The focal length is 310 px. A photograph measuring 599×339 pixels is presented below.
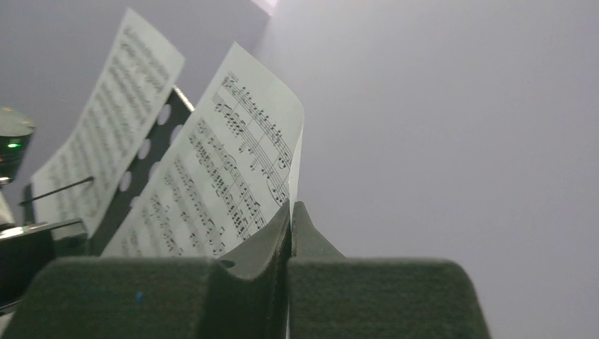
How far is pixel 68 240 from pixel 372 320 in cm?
27.7

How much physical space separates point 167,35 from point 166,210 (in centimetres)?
72.9

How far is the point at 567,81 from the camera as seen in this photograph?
44.7 cm

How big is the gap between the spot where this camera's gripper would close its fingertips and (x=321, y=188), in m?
0.554

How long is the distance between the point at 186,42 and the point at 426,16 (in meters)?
0.629

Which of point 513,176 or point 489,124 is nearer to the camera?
point 513,176

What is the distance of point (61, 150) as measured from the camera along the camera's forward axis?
45.7cm

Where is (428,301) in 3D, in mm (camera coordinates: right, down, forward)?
(12, 13, 30)

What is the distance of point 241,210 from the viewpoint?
20.2 cm

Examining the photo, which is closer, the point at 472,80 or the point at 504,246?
the point at 504,246

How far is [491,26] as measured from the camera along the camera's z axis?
531 millimetres

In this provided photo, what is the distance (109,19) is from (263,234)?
852 millimetres

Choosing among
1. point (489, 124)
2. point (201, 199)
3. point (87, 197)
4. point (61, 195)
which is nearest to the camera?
point (201, 199)

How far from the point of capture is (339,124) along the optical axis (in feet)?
2.306

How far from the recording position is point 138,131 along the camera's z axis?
0.334 m

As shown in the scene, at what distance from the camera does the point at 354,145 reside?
66.6 cm

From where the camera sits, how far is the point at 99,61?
0.749 metres

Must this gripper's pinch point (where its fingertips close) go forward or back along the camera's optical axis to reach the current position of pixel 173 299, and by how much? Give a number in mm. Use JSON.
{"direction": "back", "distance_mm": 118}

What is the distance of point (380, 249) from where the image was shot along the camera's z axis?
22.97 inches

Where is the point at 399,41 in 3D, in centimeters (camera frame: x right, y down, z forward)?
(19.8, -26.6, 64.1)

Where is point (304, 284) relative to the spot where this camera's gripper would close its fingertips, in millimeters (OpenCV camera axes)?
(6, -7, -118)

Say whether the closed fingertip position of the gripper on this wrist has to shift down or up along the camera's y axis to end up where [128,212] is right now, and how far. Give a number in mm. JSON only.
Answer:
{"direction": "down", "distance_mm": 26}

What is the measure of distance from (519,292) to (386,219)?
22.9cm

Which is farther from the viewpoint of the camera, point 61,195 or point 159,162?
point 61,195

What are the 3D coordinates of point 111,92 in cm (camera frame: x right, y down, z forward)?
(-25.6, -10.0, 40.3)

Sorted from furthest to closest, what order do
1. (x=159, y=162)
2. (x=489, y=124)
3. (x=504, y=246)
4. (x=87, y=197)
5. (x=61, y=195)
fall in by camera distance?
1. (x=489, y=124)
2. (x=504, y=246)
3. (x=61, y=195)
4. (x=87, y=197)
5. (x=159, y=162)

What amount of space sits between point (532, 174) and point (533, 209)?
0.051m
